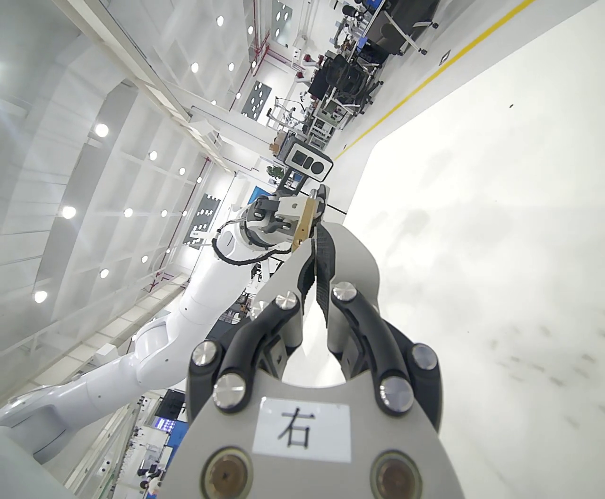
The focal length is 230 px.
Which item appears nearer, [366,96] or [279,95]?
[366,96]

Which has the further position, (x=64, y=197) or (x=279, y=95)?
(x=279, y=95)

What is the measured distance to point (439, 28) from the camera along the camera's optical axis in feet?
8.005

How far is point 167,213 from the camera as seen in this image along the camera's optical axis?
18.435 ft

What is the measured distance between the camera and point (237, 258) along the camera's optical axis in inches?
12.60

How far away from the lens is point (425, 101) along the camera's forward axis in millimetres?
2136

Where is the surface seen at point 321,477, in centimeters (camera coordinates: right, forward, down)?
(0.4, 4.9, 5.7)

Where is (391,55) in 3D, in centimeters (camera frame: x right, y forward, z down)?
(164.1, 413.0, -339.0)

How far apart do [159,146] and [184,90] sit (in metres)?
1.221

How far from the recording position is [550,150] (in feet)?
0.618

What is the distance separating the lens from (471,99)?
1.050ft

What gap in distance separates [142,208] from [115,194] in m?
0.853

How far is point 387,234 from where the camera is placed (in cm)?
40.3

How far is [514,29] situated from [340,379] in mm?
2209

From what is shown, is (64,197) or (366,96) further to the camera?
(366,96)

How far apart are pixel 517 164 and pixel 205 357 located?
308mm

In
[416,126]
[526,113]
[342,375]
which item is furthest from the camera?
[416,126]

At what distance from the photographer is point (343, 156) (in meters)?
4.583

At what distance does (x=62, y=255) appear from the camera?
3.197 meters

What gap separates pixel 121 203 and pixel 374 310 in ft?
17.808

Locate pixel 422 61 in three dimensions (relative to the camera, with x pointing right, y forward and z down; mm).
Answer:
(1391, 2561, -2047)

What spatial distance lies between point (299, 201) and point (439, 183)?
229mm

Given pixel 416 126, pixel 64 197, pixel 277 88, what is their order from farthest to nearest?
pixel 277 88, pixel 64 197, pixel 416 126
